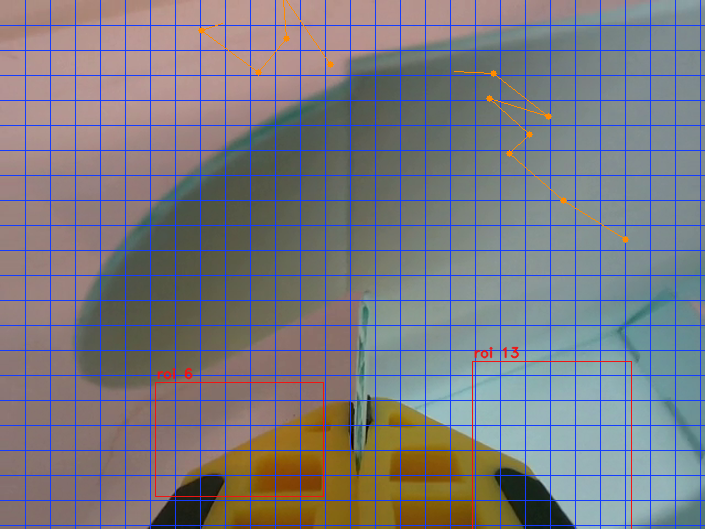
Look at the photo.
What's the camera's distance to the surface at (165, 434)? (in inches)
About 7.6 inches.

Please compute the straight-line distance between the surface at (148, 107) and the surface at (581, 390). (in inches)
Roughly 12.0 inches in a straight line.

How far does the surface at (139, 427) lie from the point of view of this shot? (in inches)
About 7.6 inches.

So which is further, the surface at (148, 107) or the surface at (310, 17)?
the surface at (310, 17)

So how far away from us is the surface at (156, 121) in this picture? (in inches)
About 11.0 inches from the camera.

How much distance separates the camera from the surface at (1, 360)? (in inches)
Maybe 7.9 inches.

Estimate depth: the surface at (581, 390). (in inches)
8.2 inches or so.

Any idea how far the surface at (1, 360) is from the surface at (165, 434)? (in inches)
Straight line: 3.5 inches.

